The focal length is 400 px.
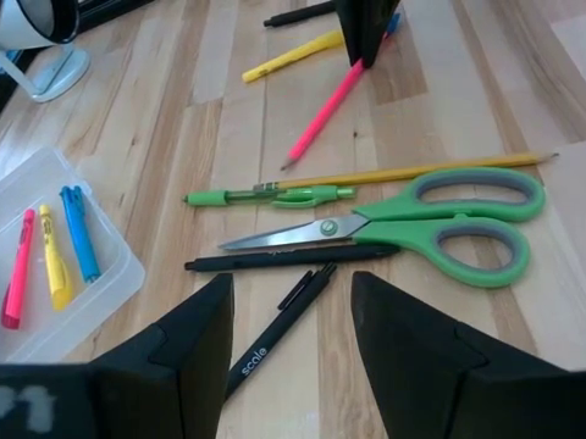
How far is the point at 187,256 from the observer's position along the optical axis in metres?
0.288

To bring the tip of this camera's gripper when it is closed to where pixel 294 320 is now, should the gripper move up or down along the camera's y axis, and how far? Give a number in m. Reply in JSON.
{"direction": "down", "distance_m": 0.038}

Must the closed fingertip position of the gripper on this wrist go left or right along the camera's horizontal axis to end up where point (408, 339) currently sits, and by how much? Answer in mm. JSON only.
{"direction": "right", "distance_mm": 20}

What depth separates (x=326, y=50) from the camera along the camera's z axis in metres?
0.371

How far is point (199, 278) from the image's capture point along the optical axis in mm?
273

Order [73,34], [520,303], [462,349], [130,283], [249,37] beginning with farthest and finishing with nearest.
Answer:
[73,34], [249,37], [130,283], [520,303], [462,349]

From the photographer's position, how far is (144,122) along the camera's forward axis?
41.0cm

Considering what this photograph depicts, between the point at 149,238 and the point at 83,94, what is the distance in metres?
0.307

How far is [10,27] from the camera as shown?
0.435 metres

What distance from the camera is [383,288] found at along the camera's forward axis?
9.5 cm

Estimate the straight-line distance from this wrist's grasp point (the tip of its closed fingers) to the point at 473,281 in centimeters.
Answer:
13.4

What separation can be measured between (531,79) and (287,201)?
0.595 feet

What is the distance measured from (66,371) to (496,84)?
314 millimetres

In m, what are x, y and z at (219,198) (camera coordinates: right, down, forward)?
(-0.057, -0.016, 0.300)

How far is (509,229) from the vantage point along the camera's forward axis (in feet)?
0.705

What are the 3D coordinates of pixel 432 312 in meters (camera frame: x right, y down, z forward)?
(0.028, 0.019, 0.082)

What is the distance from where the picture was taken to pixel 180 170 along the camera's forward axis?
0.346m

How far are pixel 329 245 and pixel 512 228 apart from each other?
10.0 centimetres

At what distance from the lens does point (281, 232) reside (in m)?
0.267

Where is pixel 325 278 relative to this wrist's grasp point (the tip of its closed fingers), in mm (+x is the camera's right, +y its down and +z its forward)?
(18, 15, 127)

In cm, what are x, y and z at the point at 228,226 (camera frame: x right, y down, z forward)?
(-4.8, 0.5, 29.2)

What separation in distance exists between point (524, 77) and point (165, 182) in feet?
0.931

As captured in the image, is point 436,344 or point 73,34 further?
point 73,34

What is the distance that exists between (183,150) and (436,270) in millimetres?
244

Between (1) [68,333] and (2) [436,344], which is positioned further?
(1) [68,333]

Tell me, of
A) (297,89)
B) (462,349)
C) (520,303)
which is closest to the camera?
(462,349)

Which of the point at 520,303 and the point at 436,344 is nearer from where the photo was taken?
the point at 436,344
